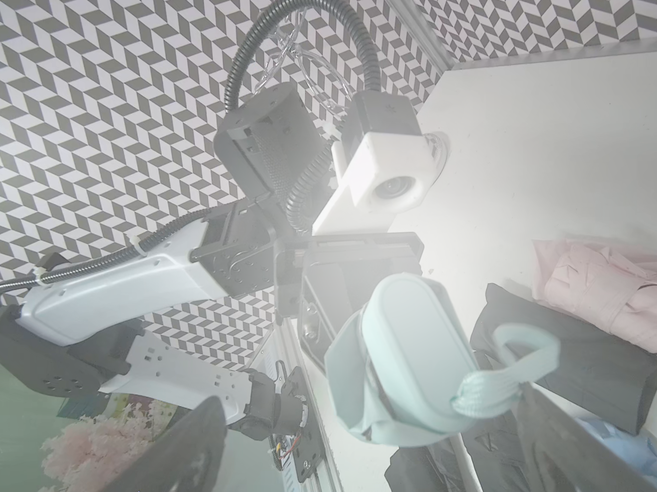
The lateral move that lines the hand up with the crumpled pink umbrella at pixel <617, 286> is 0.244 m to the right.
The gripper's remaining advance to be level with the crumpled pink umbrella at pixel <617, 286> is 0.160 m.
